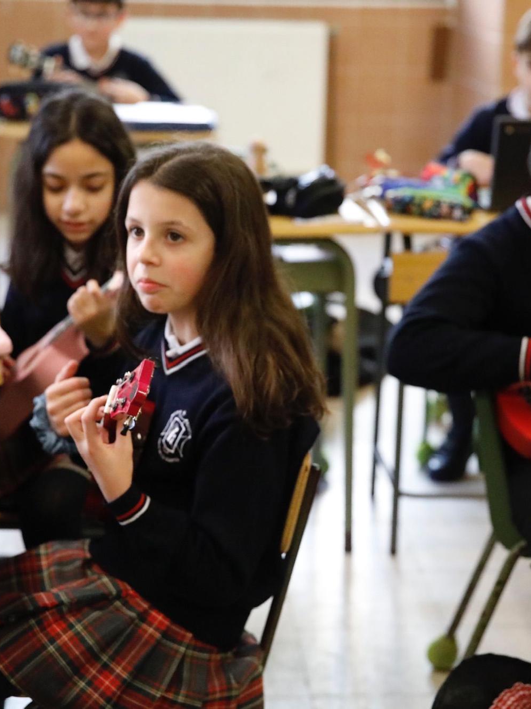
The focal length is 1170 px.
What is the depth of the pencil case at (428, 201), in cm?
284.6
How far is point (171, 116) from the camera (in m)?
3.582
